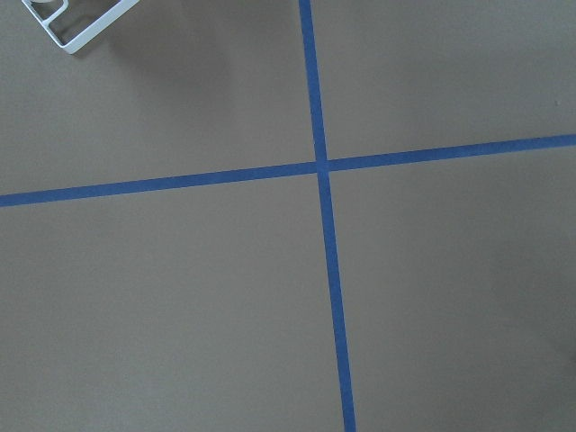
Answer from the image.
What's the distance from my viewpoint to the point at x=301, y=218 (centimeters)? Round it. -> around 36 cm
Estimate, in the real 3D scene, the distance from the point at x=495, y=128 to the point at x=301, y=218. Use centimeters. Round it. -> around 18 cm
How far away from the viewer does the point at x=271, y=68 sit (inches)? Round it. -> around 14 in
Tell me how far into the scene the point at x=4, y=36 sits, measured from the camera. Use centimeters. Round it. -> around 36 cm
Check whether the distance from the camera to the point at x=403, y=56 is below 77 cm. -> yes
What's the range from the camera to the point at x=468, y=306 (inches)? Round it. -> around 14 in
